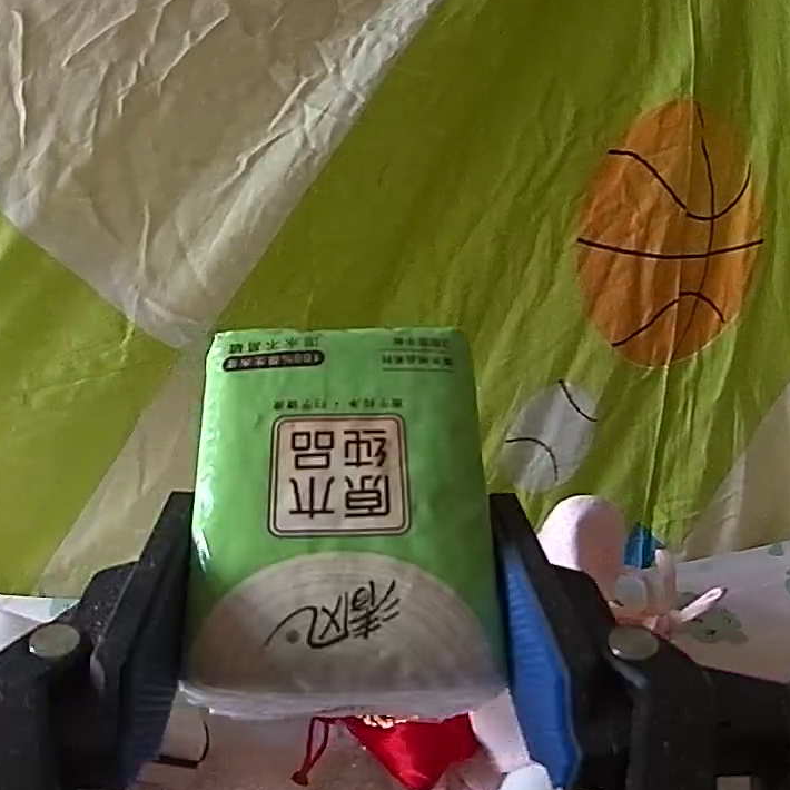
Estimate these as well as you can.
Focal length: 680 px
What's the camera's distance to the green tissue pack? (in centimeters) Digits only. 9.7
Would the green tissue pack go between two walls 2 cm apart? Nope.
